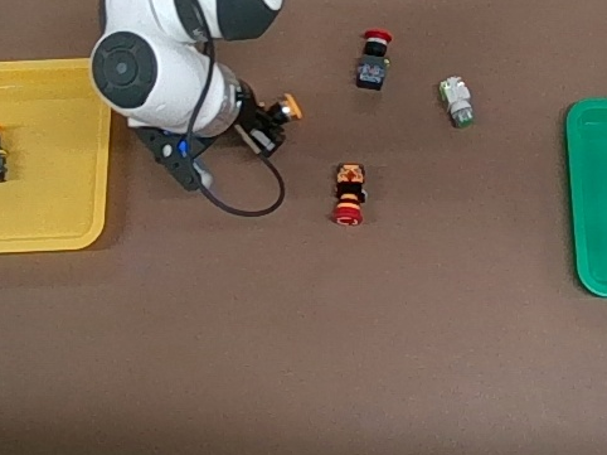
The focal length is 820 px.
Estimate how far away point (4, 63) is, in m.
1.122
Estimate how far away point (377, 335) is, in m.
1.029
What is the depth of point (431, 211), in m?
1.082
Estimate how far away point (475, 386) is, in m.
1.011
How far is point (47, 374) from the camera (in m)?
1.012
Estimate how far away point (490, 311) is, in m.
1.039
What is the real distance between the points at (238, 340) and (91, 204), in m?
0.259
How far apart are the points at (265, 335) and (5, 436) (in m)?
0.330
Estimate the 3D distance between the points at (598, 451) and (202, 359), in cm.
49.4
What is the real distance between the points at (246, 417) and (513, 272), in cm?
37.8
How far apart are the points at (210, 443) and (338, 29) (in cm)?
57.2
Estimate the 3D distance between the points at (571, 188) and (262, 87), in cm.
43.7
